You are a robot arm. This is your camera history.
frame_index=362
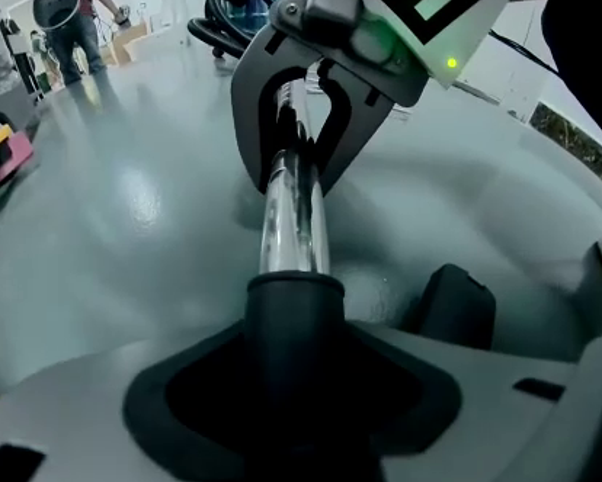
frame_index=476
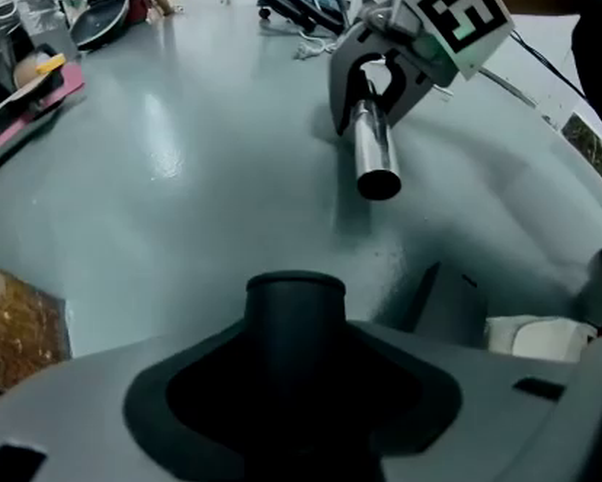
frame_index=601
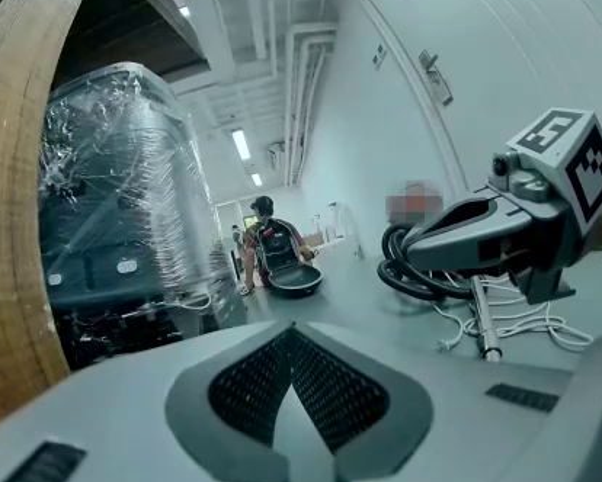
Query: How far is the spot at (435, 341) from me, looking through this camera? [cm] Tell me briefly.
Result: Somewhere near 52.7 cm.
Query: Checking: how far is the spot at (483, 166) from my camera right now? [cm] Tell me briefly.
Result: 88.3 cm or so.
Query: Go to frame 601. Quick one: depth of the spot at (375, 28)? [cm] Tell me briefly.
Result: Maybe 112.6 cm.
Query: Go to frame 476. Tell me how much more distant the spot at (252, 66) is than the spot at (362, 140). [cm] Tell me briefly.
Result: Something like 18.4 cm.
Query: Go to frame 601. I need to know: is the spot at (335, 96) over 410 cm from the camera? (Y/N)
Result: N
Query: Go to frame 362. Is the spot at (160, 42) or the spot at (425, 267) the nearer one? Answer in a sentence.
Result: The spot at (425, 267) is closer to the camera.
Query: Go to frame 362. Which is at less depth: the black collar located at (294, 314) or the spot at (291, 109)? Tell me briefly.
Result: Going with the black collar located at (294, 314).
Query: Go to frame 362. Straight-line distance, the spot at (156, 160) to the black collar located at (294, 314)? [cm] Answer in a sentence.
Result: I'd say 29.7 cm.
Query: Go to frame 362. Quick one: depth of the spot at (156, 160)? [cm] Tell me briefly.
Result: Looks like 25.9 cm.
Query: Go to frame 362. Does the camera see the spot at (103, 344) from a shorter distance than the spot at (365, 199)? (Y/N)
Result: Y
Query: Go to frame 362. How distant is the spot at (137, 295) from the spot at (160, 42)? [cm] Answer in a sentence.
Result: They're about 302.9 cm apart.
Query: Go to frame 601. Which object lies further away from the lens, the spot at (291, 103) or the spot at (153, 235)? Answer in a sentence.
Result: The spot at (291, 103), it's more distant.
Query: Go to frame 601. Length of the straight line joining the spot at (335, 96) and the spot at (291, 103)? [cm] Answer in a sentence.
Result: It comes to 80.7 cm.
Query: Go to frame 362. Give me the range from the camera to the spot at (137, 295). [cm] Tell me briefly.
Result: Looks like 15.3 cm.
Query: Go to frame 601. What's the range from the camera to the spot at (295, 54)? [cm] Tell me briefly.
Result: Roughly 190.7 cm from the viewpoint.
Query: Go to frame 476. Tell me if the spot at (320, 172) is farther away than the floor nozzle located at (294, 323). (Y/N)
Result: Y
